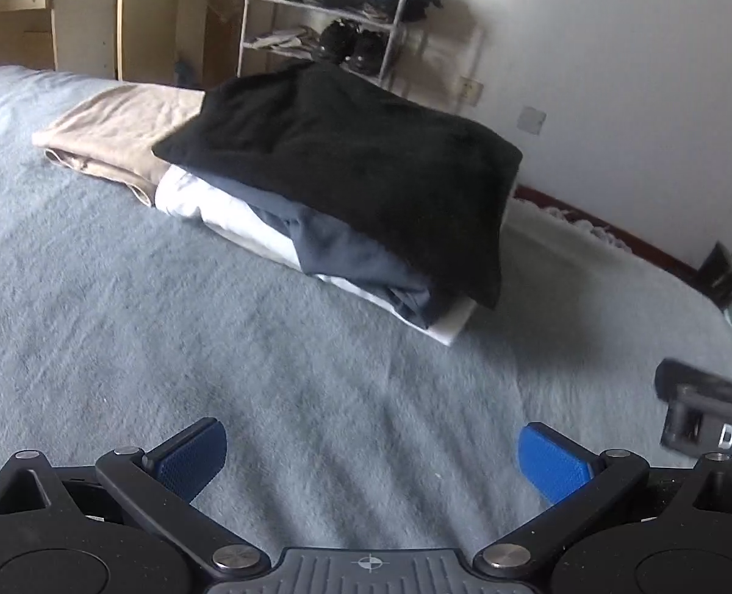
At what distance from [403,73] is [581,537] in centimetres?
144.1

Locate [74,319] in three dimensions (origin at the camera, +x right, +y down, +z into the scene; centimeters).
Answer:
(-22.1, 1.5, 30.1)

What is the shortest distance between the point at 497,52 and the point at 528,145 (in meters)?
0.326

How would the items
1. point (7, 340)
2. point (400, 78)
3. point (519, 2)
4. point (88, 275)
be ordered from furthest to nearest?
1. point (400, 78)
2. point (519, 2)
3. point (88, 275)
4. point (7, 340)

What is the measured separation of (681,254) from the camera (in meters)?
1.438

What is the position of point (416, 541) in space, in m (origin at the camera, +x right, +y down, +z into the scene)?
(0.032, 0.152, 0.258)

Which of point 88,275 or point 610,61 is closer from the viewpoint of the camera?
point 88,275

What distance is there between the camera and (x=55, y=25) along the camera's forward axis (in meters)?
0.911

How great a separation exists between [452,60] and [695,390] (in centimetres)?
135.7

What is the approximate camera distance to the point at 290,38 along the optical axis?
1182 millimetres

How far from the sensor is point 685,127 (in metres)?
1.134

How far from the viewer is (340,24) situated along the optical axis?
3.599 ft

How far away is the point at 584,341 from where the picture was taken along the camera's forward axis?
0.414 meters

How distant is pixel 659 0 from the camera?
0.906m

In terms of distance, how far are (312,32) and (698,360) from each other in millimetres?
1289

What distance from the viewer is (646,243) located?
4.800 feet

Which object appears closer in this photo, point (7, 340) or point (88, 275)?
point (7, 340)
